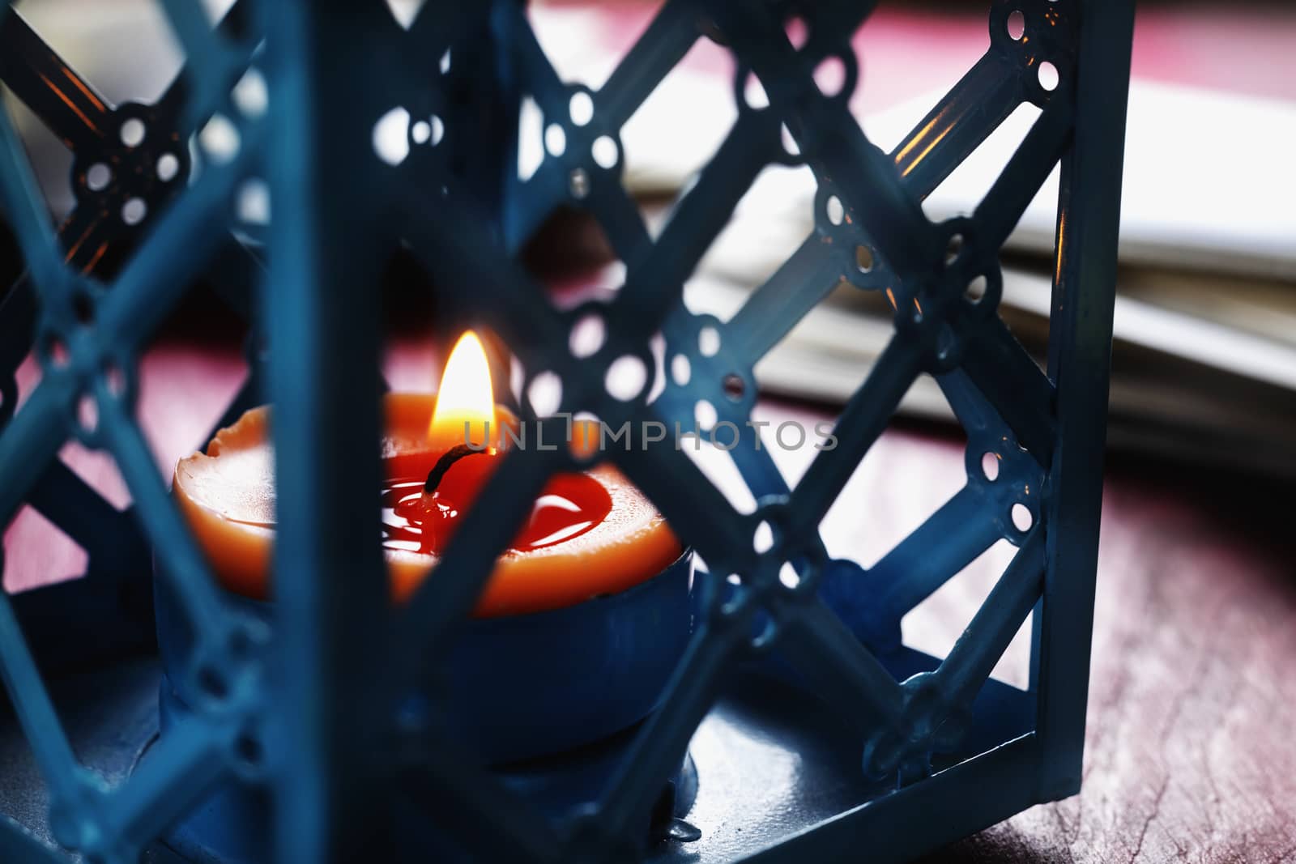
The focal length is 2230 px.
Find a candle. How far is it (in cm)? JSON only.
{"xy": [431, 511], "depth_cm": 16.6}
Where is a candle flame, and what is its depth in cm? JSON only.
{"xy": [464, 397], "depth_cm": 17.5}
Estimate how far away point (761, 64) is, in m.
0.147
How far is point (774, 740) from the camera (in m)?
0.185
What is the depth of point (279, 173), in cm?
12.7
